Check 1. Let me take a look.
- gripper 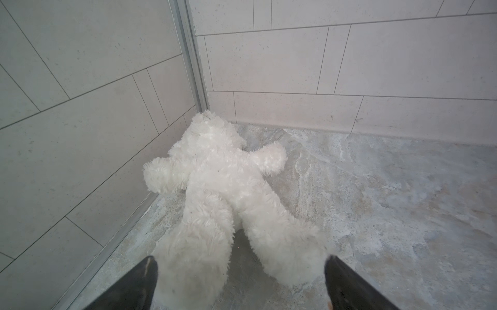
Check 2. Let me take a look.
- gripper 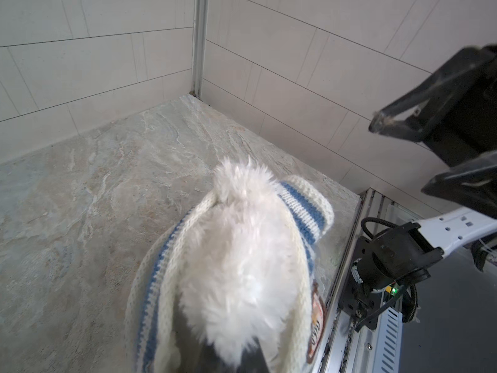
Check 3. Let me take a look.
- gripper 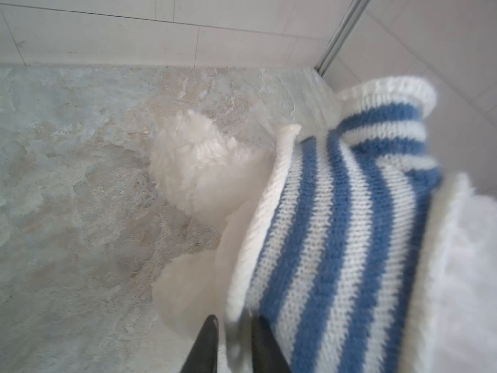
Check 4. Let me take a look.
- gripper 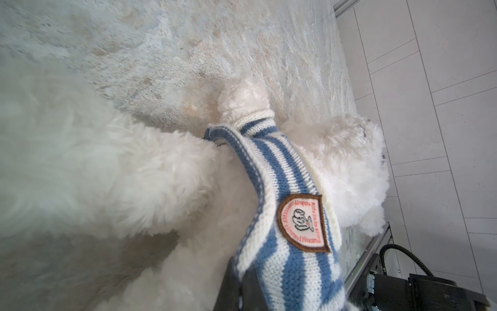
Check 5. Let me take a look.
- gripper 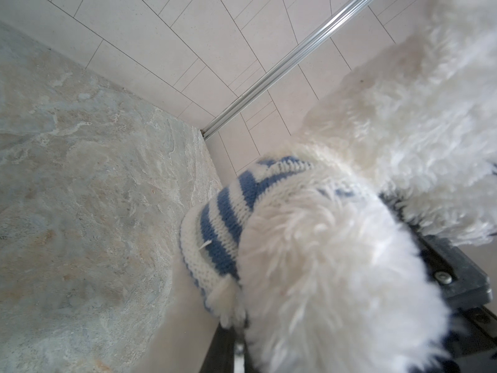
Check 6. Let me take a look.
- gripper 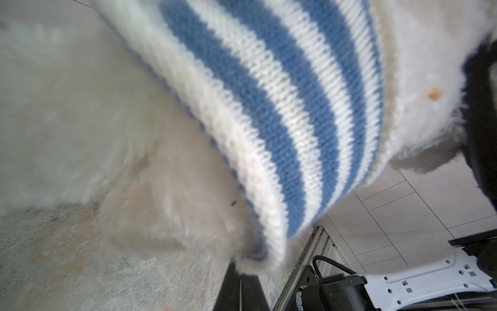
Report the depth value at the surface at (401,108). 63 millimeters
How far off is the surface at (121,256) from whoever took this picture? 257 millimeters
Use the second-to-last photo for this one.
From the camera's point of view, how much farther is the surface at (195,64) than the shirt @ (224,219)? 551 millimeters
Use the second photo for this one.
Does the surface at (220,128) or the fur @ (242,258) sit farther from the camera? the surface at (220,128)
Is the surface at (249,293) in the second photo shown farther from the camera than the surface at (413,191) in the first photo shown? no
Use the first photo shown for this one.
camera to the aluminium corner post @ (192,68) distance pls 446 millimeters
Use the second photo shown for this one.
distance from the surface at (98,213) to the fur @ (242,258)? 449 millimeters
